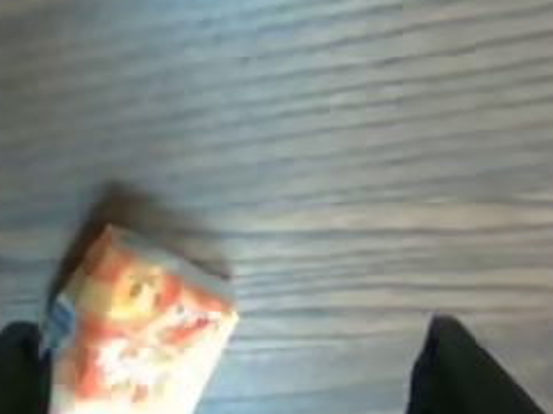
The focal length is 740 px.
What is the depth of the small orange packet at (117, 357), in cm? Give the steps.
Actual size ≈ 5.7 cm
Opposite edges: (47, 323), (198, 397)
Size in pixels = √((198 - 47)² + (397 - 323)²) = 168 px
Depth = focal length · actual size / size in pixels = 740 · 5.7 / 168 = 25.1 cm
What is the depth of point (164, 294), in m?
0.241
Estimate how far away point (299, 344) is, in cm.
28.0
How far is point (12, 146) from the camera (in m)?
0.255
